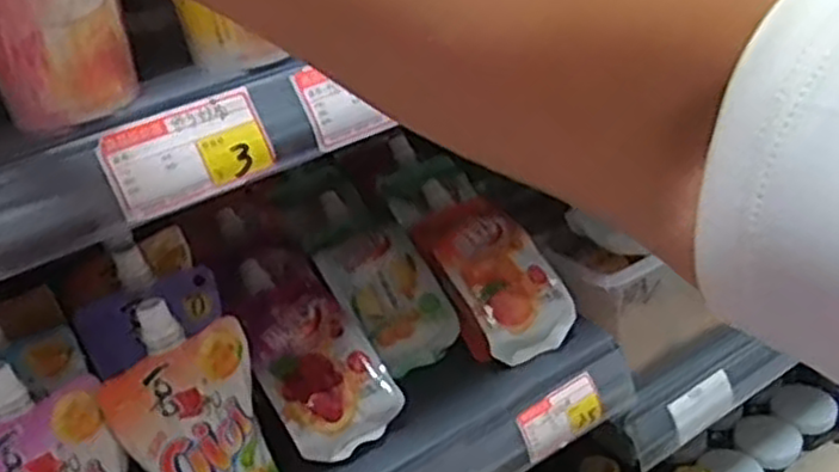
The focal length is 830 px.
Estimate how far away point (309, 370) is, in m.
0.578
